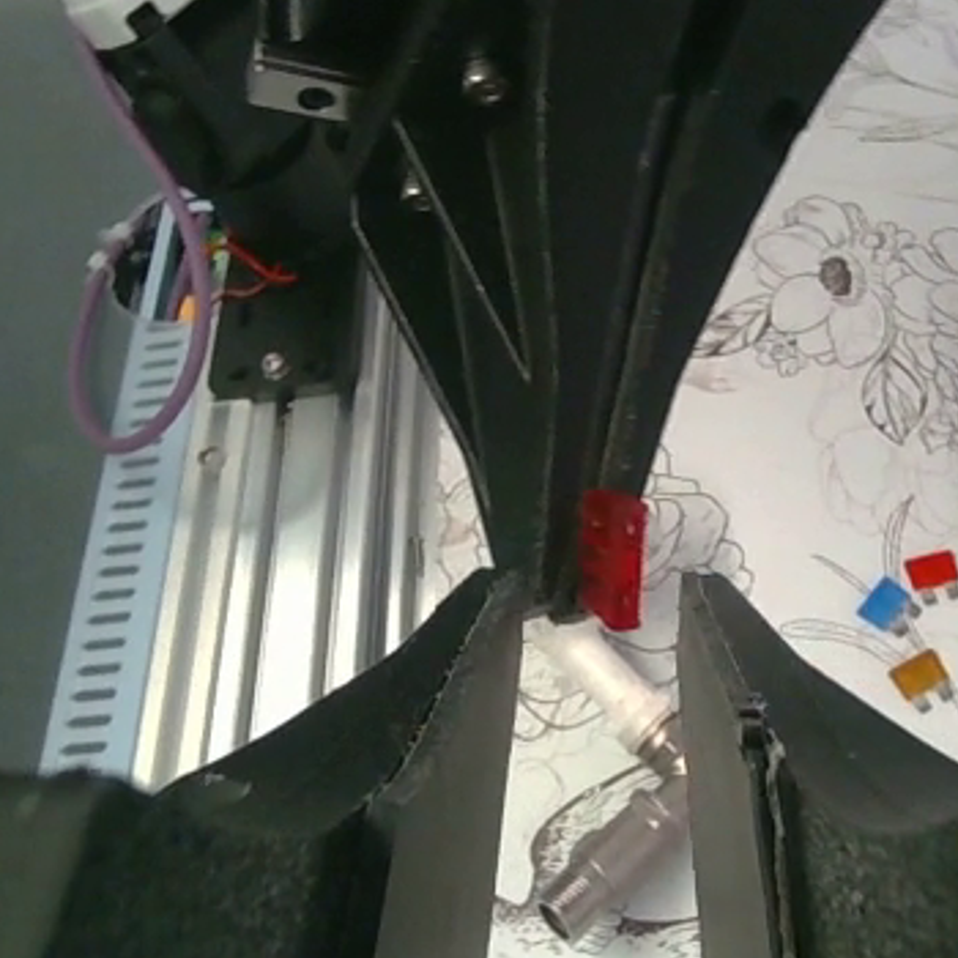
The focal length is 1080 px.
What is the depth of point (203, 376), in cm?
51.3
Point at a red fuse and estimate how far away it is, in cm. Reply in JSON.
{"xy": [614, 518], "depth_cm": 15.8}
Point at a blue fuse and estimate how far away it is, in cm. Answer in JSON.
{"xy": [888, 609], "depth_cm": 41.4}
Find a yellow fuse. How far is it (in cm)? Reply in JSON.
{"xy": [918, 677], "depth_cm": 39.8}
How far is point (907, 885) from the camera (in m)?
0.044
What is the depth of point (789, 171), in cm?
53.6
